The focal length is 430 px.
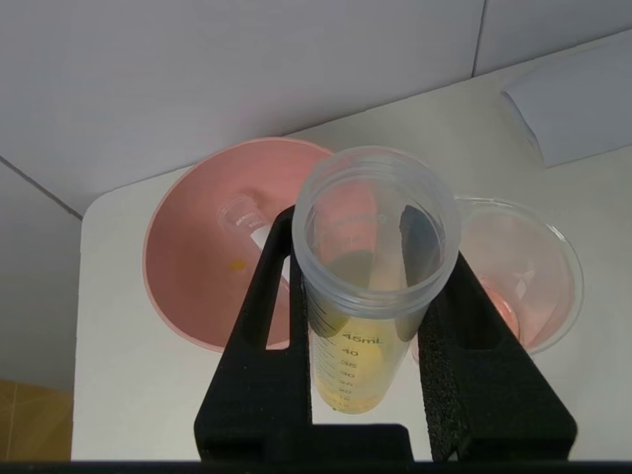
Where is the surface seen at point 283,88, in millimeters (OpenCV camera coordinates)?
(-26, -122, 347)

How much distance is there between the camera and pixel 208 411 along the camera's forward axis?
0.222 ft

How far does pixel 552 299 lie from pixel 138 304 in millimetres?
294

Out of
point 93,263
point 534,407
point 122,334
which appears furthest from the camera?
point 93,263

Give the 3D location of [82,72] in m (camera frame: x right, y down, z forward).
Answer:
(-0.160, -0.113, 0.290)

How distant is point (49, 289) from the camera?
1.720ft

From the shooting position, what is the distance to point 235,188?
322 mm

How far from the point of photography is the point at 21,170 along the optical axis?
350mm

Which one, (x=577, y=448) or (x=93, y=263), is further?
(x=93, y=263)

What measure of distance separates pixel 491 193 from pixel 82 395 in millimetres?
349

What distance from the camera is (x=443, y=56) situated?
1.183 ft

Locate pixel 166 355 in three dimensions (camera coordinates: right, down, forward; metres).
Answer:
(-0.113, 0.089, 0.321)

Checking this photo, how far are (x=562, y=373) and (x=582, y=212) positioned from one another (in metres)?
0.121

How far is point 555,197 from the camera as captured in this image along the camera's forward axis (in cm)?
32.0

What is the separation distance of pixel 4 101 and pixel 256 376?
1.062 ft

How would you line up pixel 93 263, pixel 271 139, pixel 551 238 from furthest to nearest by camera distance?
pixel 93 263 > pixel 271 139 > pixel 551 238

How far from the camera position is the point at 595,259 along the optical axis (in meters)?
0.294

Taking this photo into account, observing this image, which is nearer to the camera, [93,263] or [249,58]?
[249,58]

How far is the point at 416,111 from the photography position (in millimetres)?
379

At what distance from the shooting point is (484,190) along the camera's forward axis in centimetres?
33.4

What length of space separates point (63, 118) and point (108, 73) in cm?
5.5

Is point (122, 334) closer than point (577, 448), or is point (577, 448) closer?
point (577, 448)

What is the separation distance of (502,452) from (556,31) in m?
0.412
